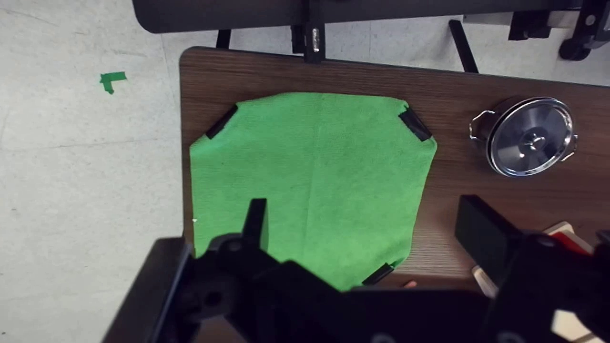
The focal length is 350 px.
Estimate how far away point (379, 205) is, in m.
0.473
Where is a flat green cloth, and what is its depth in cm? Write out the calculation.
Location: (312, 181)
Edges: (190, 152), (418, 205)
Apparent size = √((418 − 190)² + (205 − 152)²) = 234 px
Physical size ≈ 30.9 cm
Distance = focal length × physical size / apparent size = 350 × 30.9 / 234 = 46.2 cm
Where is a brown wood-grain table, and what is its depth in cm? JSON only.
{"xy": [452, 95], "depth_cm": 42.2}
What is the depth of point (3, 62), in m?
1.059
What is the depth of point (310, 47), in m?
0.328
